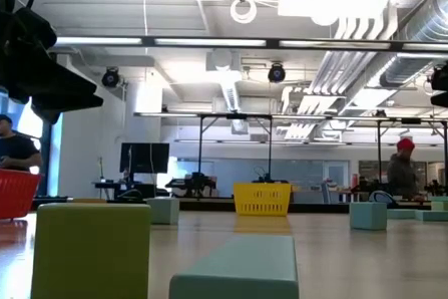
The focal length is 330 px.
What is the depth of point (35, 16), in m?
0.412
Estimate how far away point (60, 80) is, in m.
0.395
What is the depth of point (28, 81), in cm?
37.5
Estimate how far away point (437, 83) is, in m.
0.432
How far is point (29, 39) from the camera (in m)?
0.414
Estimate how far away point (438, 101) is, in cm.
46.8
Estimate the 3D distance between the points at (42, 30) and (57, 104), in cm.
9.5
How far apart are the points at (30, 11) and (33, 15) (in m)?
0.007
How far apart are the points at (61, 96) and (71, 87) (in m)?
0.060
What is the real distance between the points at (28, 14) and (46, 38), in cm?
3.6
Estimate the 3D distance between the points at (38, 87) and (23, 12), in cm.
11.2
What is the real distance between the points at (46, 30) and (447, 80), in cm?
52.9
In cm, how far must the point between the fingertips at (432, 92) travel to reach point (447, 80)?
3.3
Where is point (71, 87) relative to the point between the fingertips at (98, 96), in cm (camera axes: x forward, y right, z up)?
-3.5, -1.6, 0.4
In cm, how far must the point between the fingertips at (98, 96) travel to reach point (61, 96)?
5.6
